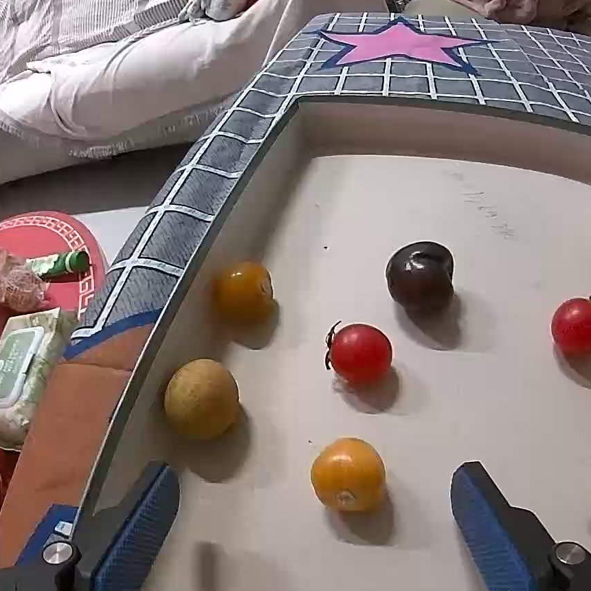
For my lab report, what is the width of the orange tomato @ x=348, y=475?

Around 22mm

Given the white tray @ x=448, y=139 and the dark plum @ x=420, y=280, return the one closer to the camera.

The dark plum

